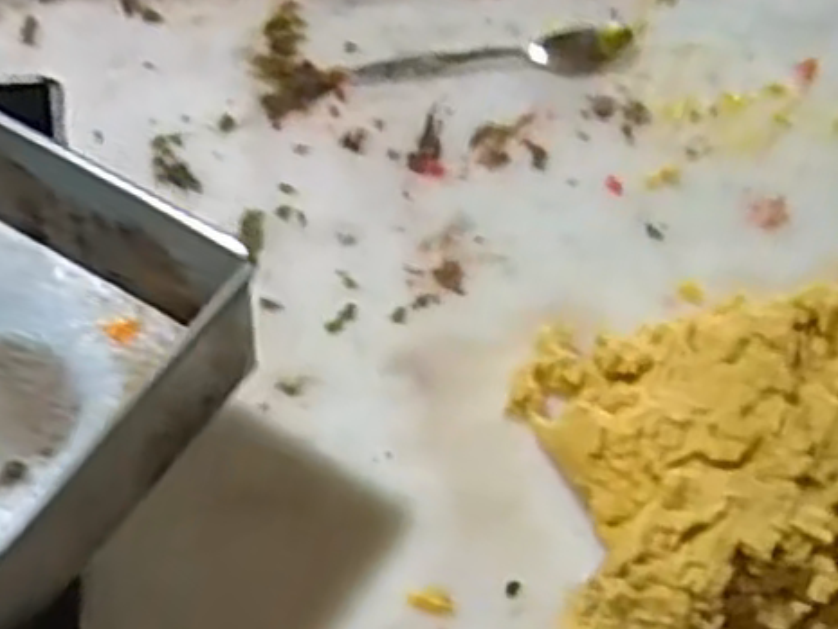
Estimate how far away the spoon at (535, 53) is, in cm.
70.5
